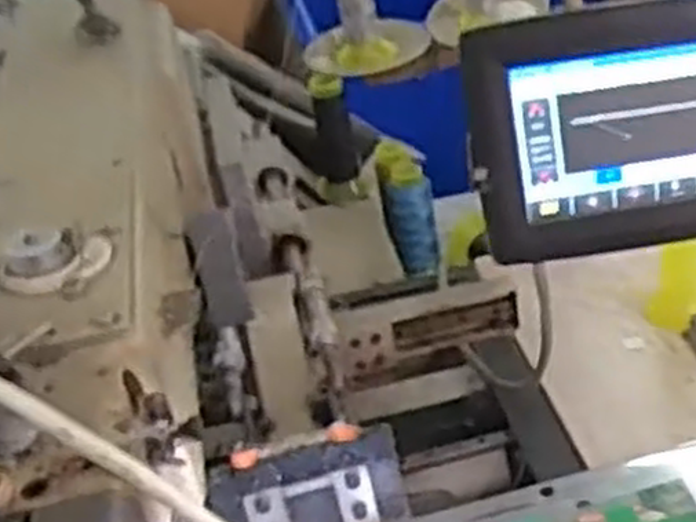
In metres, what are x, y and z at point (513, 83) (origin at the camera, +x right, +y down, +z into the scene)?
(0.093, -0.097, 0.572)

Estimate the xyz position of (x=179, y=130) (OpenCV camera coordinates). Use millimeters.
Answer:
(-120, -97, 856)

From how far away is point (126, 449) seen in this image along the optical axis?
0.420 metres

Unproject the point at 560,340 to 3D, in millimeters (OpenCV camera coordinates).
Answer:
(173, 65, 820)

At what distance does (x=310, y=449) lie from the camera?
1.969 ft

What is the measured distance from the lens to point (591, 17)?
1.856 ft

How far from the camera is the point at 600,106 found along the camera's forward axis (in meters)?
0.576

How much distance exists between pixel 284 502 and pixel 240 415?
0.221 ft

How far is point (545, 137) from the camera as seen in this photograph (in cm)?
58.1

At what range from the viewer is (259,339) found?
0.693 m

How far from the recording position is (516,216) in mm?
590

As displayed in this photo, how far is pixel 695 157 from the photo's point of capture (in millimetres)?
583

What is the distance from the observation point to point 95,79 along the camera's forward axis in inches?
30.29

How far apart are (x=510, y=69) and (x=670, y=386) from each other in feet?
1.092
